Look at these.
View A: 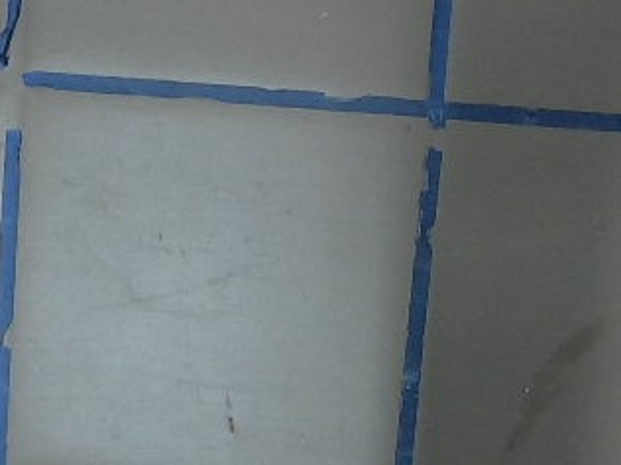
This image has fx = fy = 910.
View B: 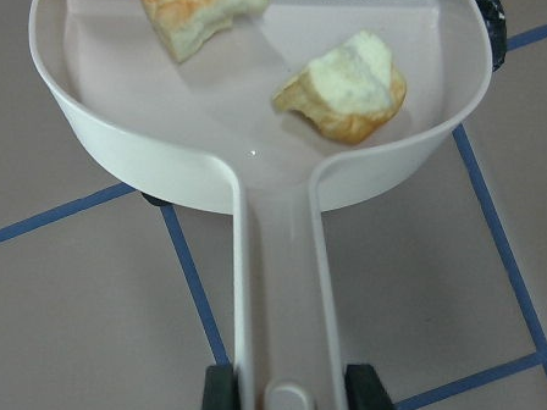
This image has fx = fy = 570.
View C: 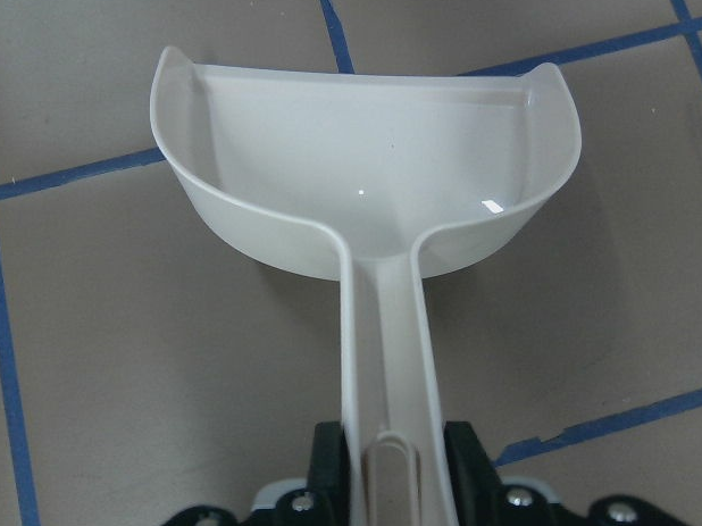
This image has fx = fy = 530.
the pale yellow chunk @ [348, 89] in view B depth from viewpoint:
0.260 metres
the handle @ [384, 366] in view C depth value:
0.186 metres
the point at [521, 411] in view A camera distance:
0.535 metres
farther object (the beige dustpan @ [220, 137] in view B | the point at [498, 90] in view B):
the point at [498, 90] in view B
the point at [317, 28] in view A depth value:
0.506 metres
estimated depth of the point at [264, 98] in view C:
0.310 metres
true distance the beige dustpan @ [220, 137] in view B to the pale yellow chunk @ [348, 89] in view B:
0.063 metres
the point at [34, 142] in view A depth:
0.521 metres
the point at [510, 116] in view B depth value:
0.453 metres
